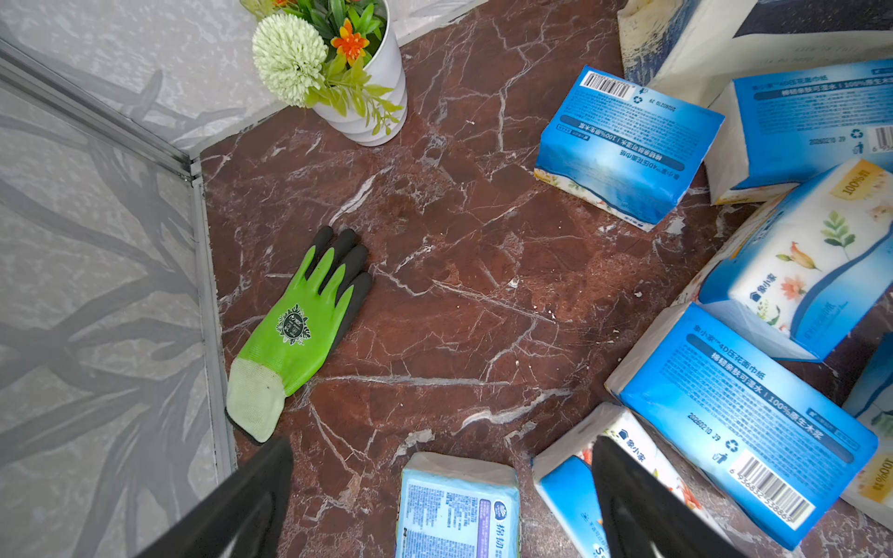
**Question:** vector from the fingertips to the green work glove, camera axes (x right, y up, z backward), in cm?
**Answer:** (-18.4, -2.9, -27.0)

**Question:** Tell me the x, y, z offset in cm from the gripper's fingertips to the pale-blue plastic-wrapped tissue pack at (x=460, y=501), along camera axes x right, y up, z backward.
**Answer:** (1.3, -12.0, -16.0)

